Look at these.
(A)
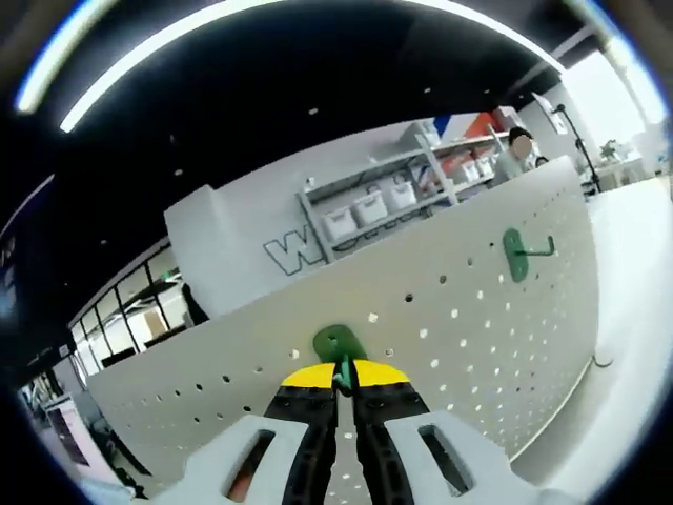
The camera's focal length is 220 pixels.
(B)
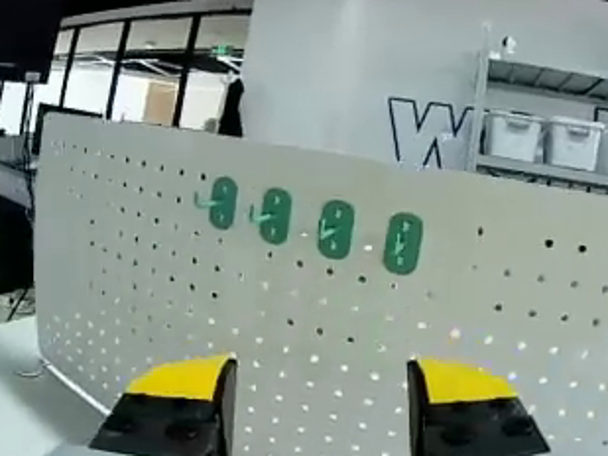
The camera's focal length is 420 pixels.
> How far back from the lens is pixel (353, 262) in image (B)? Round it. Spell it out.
Thirty-one centimetres
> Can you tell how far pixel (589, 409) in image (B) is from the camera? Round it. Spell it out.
Twenty-five centimetres
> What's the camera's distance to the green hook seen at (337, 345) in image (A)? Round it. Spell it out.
Twelve centimetres
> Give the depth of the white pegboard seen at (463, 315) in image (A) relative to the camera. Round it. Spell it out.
Thirteen centimetres
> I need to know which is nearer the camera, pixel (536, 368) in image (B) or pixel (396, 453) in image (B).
Pixel (536, 368) in image (B)
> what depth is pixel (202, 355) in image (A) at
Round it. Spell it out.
Eleven centimetres
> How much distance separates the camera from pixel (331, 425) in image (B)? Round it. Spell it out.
Thirty-three centimetres
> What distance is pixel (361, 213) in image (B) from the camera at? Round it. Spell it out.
Thirty centimetres
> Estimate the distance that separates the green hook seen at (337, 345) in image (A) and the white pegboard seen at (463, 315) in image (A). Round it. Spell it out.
Nine centimetres
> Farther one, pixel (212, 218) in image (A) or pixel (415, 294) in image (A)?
Pixel (212, 218) in image (A)
